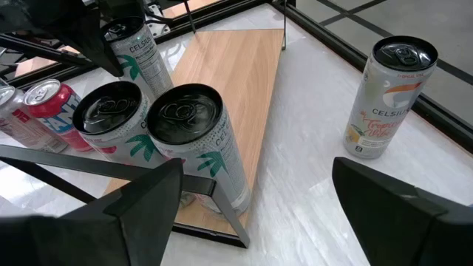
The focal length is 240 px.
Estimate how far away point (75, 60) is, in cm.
56.5
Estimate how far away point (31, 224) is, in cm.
3.9
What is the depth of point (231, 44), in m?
0.479
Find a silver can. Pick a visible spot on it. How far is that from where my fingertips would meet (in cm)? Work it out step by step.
Where the fingertips would meet: pixel (258, 172), depth ≈ 10.9 cm
Silver can: pixel (127, 32), depth ≈ 23.8 cm
Forward = object depth - fingertip depth = 23.8 - 10.9 = 12.9 cm
Right of the fingertips ≈ -11.9 cm
Down from the fingertips ≈ -11.8 cm
Distance = sqrt(forward^2 + right^2 + down^2) = sqrt(12.9^2 + (-11.9)^2 + (-11.8)^2) = 21.1 cm
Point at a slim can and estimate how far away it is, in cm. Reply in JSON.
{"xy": [400, 67], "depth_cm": 22.0}
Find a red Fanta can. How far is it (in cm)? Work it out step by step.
Location: (52, 100)
Edge pixels: (52, 129), (78, 97)
Apparent size = sqrt((78 - 52)^2 + (129 - 97)^2) = 41 px
Actual size ≈ 6.2 cm
Distance = focal length * actual size / apparent size = 240 * 6.2 / 41 = 36.3 cm
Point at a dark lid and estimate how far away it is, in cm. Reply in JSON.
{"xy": [403, 52], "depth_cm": 23.2}
